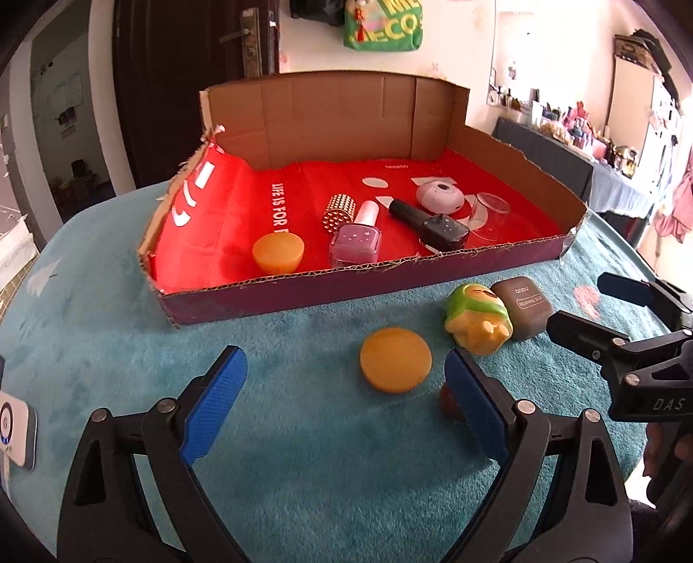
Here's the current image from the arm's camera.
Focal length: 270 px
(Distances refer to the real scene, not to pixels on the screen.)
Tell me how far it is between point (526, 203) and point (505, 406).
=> 27.2 centimeters
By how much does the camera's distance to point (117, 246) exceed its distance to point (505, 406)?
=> 15.9 centimeters
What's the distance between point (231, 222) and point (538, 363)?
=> 26.8 centimeters
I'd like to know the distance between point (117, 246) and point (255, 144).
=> 22.0 centimeters
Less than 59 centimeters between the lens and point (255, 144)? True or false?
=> true
